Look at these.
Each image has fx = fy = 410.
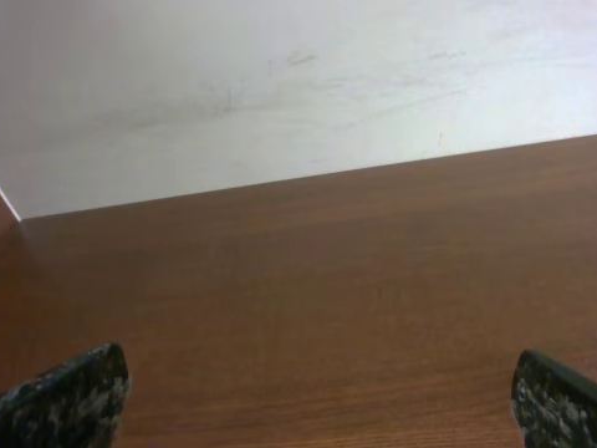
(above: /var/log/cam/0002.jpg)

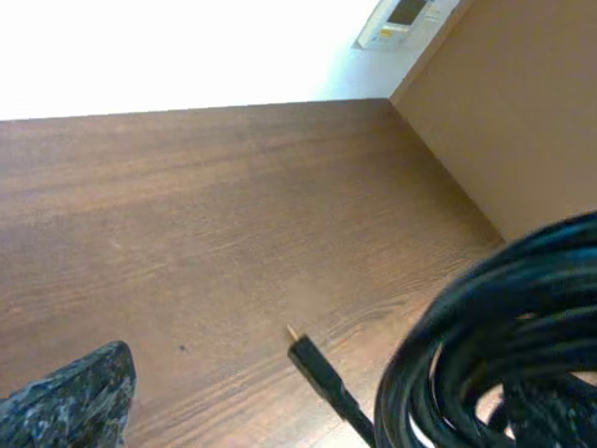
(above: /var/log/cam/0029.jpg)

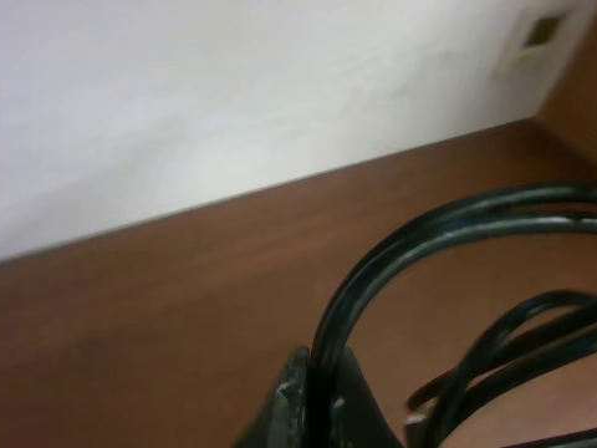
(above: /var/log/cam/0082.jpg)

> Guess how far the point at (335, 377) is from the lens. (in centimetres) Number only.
7.6
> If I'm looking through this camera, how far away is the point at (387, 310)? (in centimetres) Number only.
52.9
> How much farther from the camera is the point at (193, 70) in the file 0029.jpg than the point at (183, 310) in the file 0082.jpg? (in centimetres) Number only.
8.2
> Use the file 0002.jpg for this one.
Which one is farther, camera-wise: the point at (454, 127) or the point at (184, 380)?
point at (454, 127)
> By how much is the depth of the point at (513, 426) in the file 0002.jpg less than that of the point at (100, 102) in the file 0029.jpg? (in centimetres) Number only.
31.1
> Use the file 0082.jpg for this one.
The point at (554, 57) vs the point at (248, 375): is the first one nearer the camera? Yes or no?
no
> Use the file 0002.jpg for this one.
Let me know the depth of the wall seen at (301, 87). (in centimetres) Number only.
57.0
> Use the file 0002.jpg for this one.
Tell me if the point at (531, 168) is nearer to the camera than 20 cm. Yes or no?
no
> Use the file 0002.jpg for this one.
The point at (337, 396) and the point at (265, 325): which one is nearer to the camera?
point at (337, 396)
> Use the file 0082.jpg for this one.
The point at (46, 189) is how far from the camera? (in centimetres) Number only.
49.3
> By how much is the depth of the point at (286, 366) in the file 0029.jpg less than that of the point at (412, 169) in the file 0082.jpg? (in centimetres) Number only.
27.0
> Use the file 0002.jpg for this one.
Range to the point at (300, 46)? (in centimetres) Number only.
54.4
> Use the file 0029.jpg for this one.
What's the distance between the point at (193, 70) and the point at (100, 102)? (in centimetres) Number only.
13.2
